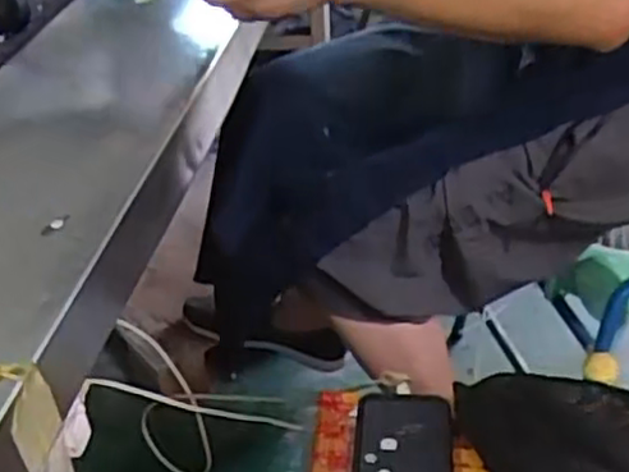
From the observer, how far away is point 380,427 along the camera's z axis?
2.381ft

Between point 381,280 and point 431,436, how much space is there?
0.960ft

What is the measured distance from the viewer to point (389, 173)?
0.996m

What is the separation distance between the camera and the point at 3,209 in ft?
2.061

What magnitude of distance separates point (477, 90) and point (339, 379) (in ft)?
1.948

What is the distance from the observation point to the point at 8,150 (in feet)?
3.200

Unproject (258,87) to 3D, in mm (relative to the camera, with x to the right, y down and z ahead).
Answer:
(-72, -191, 1087)

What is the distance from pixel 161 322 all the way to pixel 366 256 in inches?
24.56

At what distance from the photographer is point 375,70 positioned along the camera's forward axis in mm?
1042

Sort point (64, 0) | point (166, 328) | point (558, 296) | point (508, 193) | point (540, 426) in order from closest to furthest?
point (540, 426) → point (508, 193) → point (64, 0) → point (558, 296) → point (166, 328)

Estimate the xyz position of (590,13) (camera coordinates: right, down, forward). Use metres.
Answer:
(0.232, -0.188, 0.735)

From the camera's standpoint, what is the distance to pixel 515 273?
1.014m

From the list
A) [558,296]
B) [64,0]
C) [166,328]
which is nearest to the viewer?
[64,0]

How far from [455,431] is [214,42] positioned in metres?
0.613

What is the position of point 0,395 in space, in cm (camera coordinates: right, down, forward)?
(-16.9, 8.6, 44.6)

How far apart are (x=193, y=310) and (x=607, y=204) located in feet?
2.370

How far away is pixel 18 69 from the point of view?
36.19 inches

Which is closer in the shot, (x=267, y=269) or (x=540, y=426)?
(x=540, y=426)

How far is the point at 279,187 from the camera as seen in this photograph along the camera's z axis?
1.003 m

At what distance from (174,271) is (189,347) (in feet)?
0.753

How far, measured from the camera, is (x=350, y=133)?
3.455ft

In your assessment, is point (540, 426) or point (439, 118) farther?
point (439, 118)

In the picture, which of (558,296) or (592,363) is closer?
(592,363)
